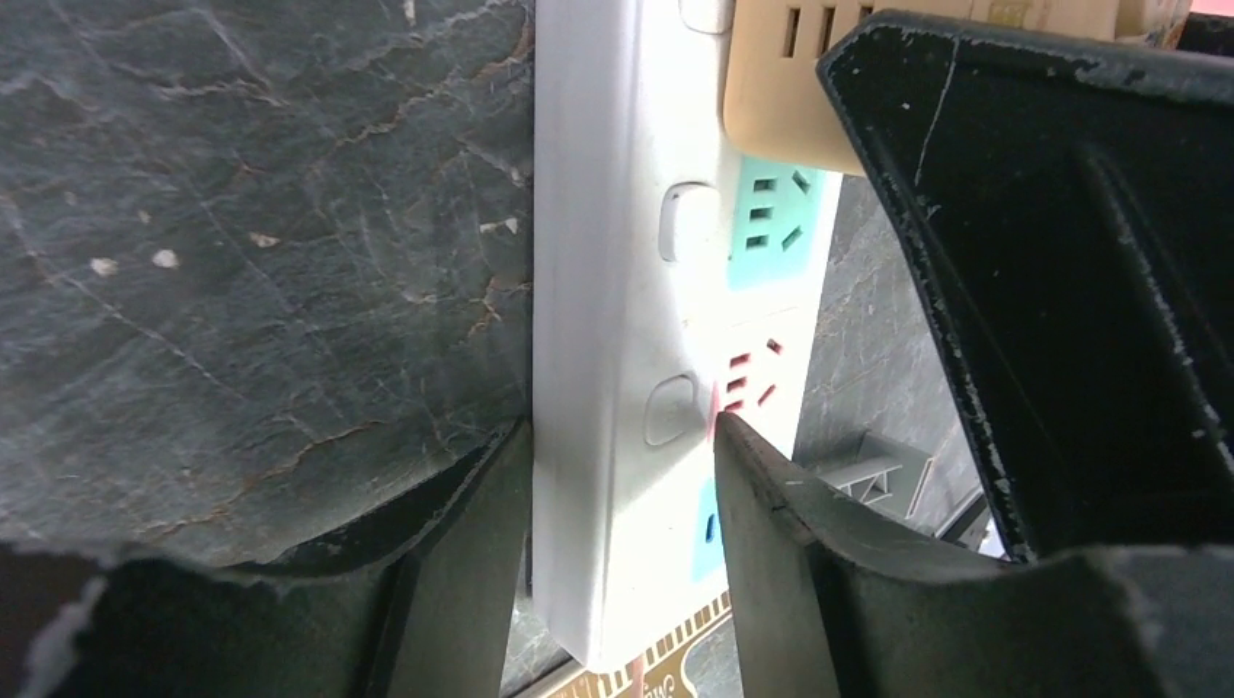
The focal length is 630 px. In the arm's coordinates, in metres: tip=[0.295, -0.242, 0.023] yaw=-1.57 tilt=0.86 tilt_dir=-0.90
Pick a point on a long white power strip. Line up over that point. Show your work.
Long white power strip: pixel (674, 290)
Where the gripper would land: (618, 429)
Gap right in the picture: about 0.003 m
Gap up in the picture: about 0.037 m
Picture right, in the arm's axes = (cos(yaw), sin(yaw)) = (cos(-1.57), sin(-1.57)) = (0.001, -1.000)
Picture up, in the arm's axes = (-sin(yaw), cos(yaw)) = (1.000, 0.001)
Move = gap right * picture right + gap up * picture up = 0.003 * (0.001, -1.000) + 0.037 * (1.000, 0.001) = (0.037, -0.003) m
Goal = tip + move = (0.295, -0.242) + (0.037, -0.003) = (0.332, -0.245) m
Length of the move = sqrt(0.037^2 + (-0.003)^2) = 0.037 m
Lined up already (within 0.02 m)? 0.037 >= 0.02, so no
